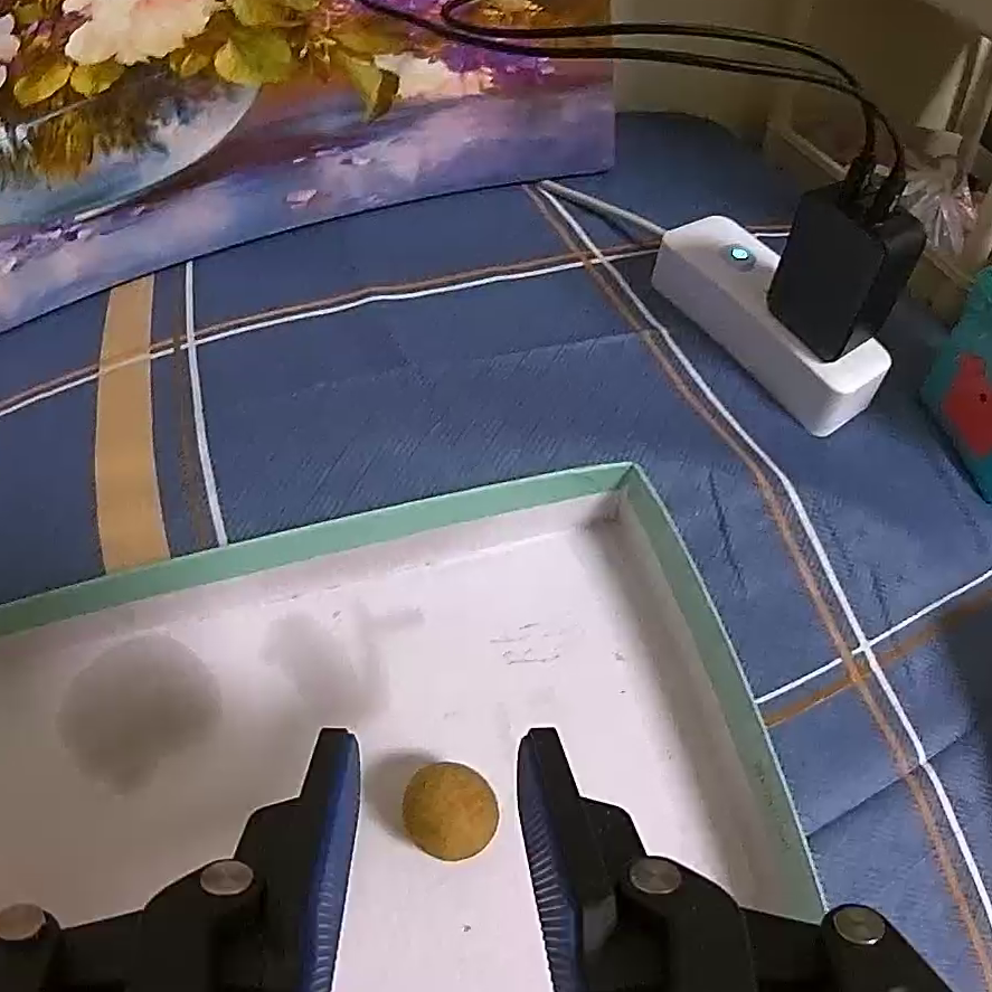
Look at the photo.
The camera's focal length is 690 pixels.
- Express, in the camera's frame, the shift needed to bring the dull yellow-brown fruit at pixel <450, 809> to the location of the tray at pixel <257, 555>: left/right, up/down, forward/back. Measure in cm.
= 5.8 left, then 6.5 up, then 3.8 forward
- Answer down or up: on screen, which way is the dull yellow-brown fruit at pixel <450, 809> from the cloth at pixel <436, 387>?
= down
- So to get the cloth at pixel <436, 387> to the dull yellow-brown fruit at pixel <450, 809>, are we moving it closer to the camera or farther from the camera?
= closer
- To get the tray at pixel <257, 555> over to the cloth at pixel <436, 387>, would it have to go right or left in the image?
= right
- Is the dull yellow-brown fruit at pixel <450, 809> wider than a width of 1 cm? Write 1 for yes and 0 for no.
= 1
